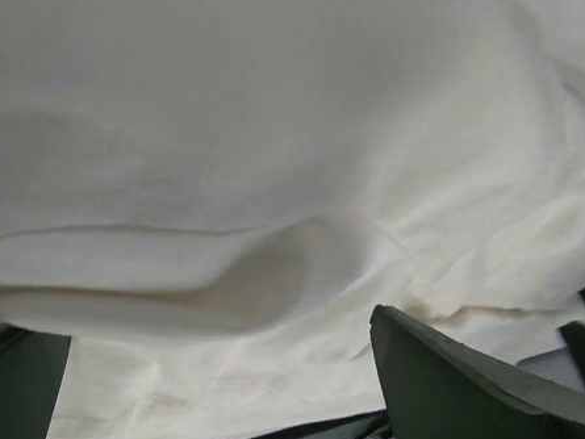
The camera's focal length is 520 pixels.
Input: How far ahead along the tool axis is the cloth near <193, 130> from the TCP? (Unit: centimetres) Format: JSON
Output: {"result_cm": 0.7}
